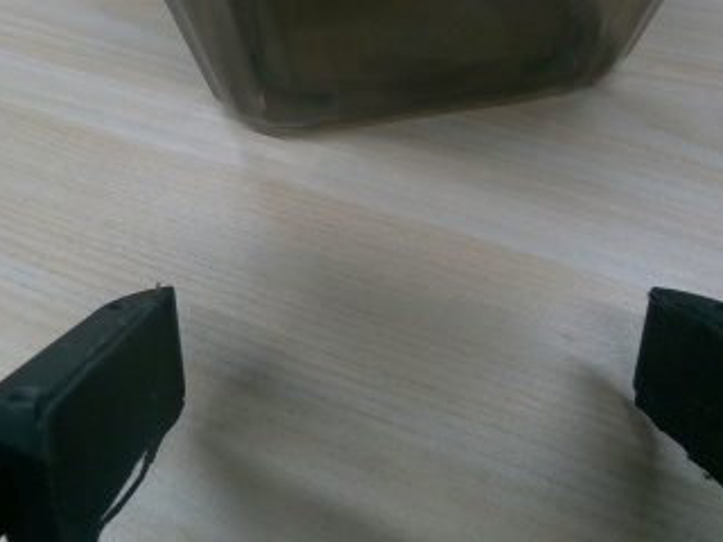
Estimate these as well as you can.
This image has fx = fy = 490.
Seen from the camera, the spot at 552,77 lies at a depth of 136 millimetres.
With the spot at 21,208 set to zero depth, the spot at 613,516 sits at -44 millimetres.
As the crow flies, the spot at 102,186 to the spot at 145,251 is 28 millimetres.
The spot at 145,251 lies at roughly 125 millimetres from the camera.
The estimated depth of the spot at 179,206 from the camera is 131 millimetres.
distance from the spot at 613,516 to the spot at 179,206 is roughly 121 millimetres
